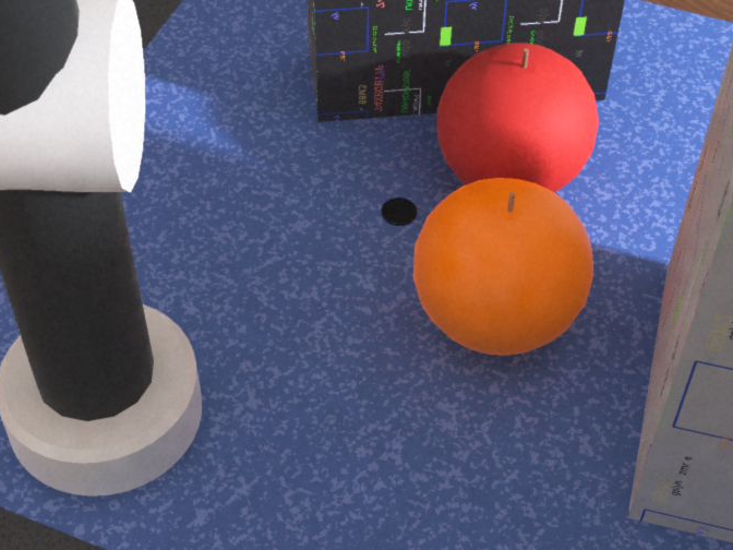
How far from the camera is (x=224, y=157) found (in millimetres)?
700

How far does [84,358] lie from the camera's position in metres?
0.516

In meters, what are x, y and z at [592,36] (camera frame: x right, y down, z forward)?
(0.121, -0.127, 0.693)

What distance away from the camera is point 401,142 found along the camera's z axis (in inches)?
27.91

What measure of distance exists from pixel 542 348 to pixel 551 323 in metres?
0.045

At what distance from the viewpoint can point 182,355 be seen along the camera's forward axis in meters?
0.572

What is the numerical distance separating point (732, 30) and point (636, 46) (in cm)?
6.0

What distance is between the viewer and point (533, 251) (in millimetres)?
564

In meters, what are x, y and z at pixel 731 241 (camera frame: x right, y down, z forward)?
(0.118, -0.011, 0.421)

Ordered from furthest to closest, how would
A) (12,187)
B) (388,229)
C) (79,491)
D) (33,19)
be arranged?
(388,229), (79,491), (12,187), (33,19)

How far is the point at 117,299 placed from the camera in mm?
503

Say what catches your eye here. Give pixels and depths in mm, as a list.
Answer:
- coin [398,212]: 673 mm

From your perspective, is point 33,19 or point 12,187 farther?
point 12,187

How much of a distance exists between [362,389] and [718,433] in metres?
0.172

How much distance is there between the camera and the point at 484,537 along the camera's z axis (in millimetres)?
555

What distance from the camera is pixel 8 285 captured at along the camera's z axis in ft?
1.613

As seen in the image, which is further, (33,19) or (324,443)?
(324,443)
